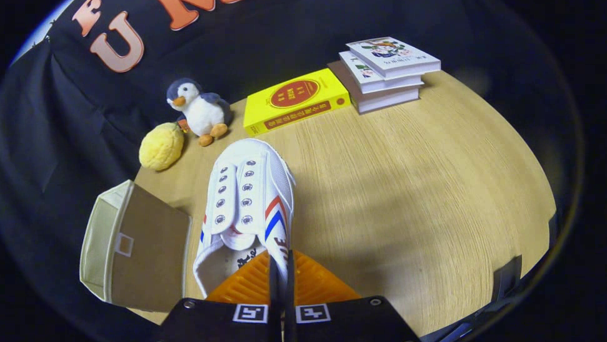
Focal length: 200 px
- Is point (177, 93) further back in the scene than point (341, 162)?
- Yes
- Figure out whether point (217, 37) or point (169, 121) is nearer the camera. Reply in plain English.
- It's point (217, 37).
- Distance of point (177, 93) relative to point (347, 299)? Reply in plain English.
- They're about 58.1 cm apart.
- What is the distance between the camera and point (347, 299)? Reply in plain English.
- 8.1 cm or so.
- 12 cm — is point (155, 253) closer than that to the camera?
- No
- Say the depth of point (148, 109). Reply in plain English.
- About 75.3 cm.
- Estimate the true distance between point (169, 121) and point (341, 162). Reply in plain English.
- 91.1 cm or so.
